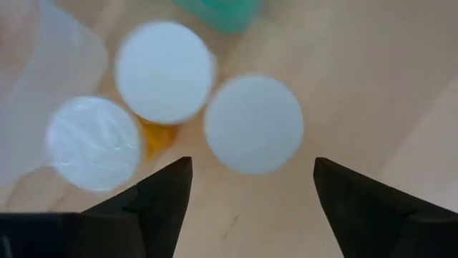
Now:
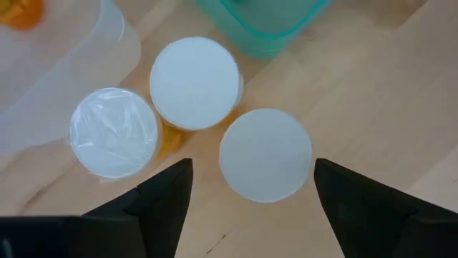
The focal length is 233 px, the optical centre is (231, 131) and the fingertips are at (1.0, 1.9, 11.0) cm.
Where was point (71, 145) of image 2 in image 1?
[55, 165]
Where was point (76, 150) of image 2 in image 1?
[63, 170]
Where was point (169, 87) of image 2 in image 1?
[137, 84]
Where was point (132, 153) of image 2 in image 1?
[118, 161]
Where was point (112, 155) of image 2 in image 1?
[99, 168]
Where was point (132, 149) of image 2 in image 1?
[117, 157]
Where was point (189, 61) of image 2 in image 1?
[153, 51]
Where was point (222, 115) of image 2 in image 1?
[202, 101]
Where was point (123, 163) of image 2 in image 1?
[112, 173]
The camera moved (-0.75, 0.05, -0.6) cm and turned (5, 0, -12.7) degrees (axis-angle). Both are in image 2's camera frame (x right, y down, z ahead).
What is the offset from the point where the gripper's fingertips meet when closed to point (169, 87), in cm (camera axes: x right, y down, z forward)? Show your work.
In image 1: (137, 84)
Lens distortion: small
With the camera's turn undone = (137, 84) rotated by (-5, 0, 12.7) degrees = (149, 86)
Parallax in x = 149 - 169 = -20 px
Pixels from centre = 149 - 231 = -82 px
Depth = (focal length × move right - pixels from centre × move ahead) / parallax = (233 × (-0.75) - (-82) × (-0.6)) / (-20) = (-174.75 - 49.2) / (-20) = -223.95 / (-20) = 11.2 cm
Right of the camera = (x - centre x) × depth / focal length = (169 - 231) × 11.2 / 233 = -3.0 cm
Down from the camera = (y - centre y) × depth / focal length = (87 - 131) × 11.2 / 233 = -2.1 cm
From the fingertips = (right, down, depth) - fingertips = (-3.0, -2.1, 11.2) - (1.0, 1.9, 11.0) = (-4.0, -4.0, 0.2) cm
Between the fingers? no
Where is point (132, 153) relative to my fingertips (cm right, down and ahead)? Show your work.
In image 1: (118, 161)
Lens distortion: small
With the camera's turn undone = (118, 161) rotated by (-5, 0, 12.7) degrees = (111, 156)
Parallax in x = 111 - 132 = -21 px
Pixels from centre = 111 - 231 = -120 px
Depth = (focal length × move right - pixels from centre × move ahead) / parallax = (233 × (-0.75) - (-120) × (-0.6)) / (-21) = (-174.75 - 72) / (-21) = -246.75 / (-21) = 11.8 cm
Right of the camera = (x - centre x) × depth / focal length = (132 - 231) × 11.8 / 233 = -5.0 cm
Down from the camera = (y - centre y) × depth / focal length = (153 - 131) × 11.8 / 233 = 1.1 cm
From the fingertips = (right, down, depth) - fingertips = (-5.0, 1.1, 11.8) - (1.0, 1.9, 11.0) = (-6.0, -0.8, 0.8) cm
Between the fingers? no
